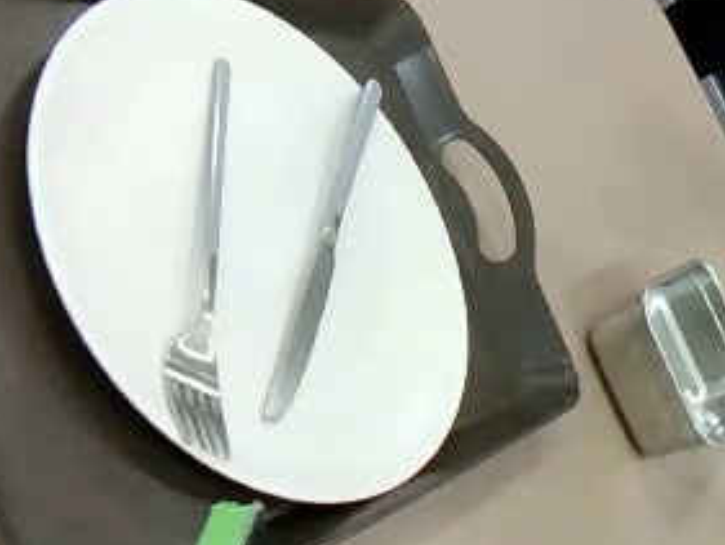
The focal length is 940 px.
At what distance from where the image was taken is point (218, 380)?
0.384 m

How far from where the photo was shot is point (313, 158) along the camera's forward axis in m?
0.483

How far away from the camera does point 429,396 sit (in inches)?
18.19

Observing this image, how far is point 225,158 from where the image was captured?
43.8 cm

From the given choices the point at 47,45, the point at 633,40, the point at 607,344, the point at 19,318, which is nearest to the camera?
the point at 19,318

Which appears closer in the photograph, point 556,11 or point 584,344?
point 584,344

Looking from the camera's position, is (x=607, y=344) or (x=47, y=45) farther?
(x=607, y=344)

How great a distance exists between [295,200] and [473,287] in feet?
0.491

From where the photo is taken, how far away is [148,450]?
0.357 meters

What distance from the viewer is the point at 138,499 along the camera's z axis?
0.344m

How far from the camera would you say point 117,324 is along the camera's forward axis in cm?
35.4

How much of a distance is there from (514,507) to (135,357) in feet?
0.838

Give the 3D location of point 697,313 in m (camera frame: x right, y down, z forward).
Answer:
(0.281, 0.035, 0.752)

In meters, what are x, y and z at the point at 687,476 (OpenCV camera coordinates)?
(0.248, 0.160, 0.684)

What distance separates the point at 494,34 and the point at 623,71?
0.264 m

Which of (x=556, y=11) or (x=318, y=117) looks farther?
(x=556, y=11)

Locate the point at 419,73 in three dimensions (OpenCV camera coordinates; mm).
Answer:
(34, -127, 589)

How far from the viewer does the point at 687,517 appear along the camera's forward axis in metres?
0.661

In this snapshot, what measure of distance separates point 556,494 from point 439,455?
0.114 meters

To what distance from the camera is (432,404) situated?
0.460m

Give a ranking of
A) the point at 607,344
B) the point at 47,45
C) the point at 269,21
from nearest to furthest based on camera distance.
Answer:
the point at 47,45, the point at 269,21, the point at 607,344

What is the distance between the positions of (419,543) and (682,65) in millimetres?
909

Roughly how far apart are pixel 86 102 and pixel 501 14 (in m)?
0.484
